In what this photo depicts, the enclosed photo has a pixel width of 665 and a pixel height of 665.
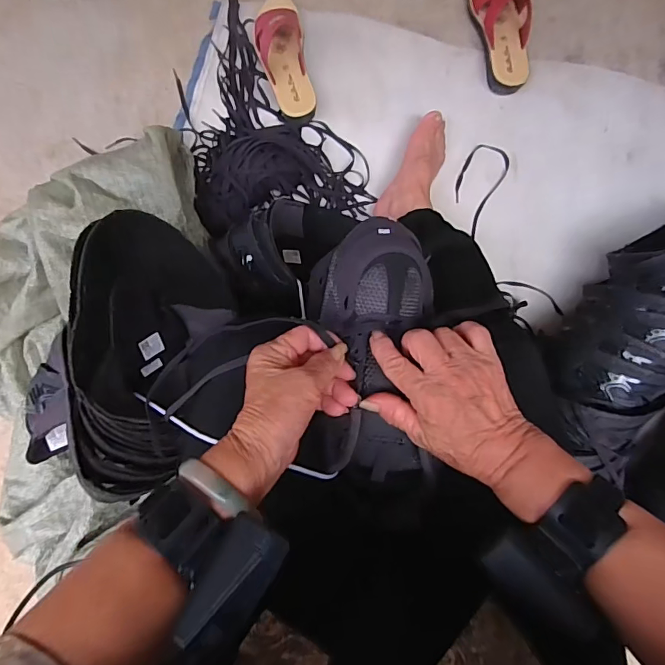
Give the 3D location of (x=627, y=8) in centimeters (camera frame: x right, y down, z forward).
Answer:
(56.3, -62.1, 83.7)

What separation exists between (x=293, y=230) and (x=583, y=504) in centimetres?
52.3

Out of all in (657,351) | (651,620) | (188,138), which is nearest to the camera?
(651,620)

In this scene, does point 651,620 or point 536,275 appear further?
point 536,275

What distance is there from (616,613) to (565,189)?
0.71m

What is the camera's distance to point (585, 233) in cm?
80.5

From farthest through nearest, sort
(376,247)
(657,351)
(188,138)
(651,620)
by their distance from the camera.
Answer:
1. (188,138)
2. (657,351)
3. (376,247)
4. (651,620)

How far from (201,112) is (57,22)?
31.8cm

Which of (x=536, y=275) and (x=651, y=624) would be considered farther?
(x=536, y=275)

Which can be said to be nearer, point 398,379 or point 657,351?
point 398,379

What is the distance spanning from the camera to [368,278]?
1.308 feet

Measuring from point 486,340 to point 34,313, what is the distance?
2.044 ft

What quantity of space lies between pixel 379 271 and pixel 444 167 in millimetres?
478

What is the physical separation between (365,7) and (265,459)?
84.7 centimetres

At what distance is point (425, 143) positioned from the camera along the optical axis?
72.2cm

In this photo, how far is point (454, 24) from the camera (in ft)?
2.59

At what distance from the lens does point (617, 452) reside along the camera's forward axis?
0.63 m

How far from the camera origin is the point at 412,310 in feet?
1.34

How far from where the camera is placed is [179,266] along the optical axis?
0.47 m

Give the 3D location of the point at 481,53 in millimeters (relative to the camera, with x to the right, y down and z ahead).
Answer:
(266, -499, 783)

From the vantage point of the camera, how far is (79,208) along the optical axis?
1.941 feet

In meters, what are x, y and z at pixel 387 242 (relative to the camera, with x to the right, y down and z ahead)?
(0.049, -0.082, 0.405)

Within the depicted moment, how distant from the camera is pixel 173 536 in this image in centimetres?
28.0
